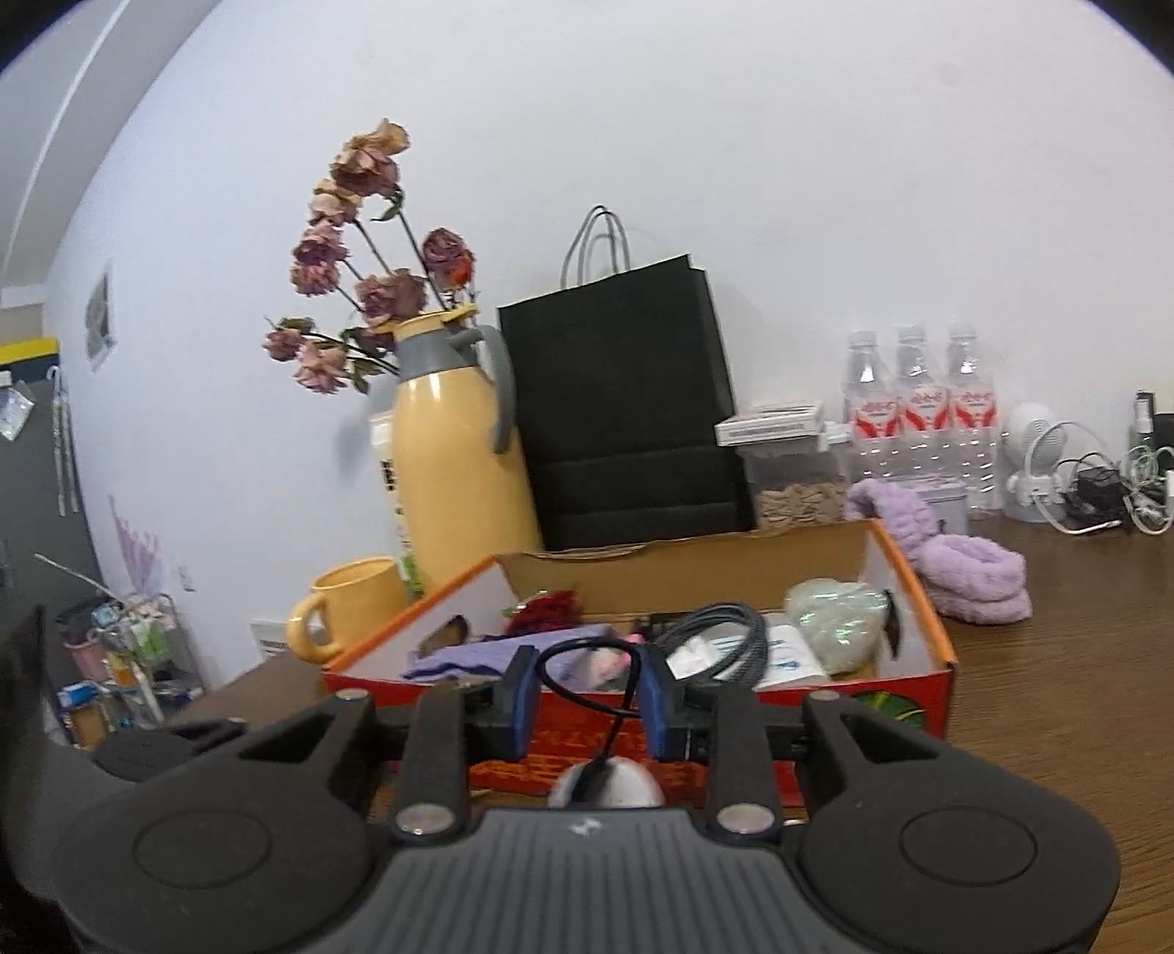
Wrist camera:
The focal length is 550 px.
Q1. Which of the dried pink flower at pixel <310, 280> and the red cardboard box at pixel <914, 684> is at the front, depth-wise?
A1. the red cardboard box

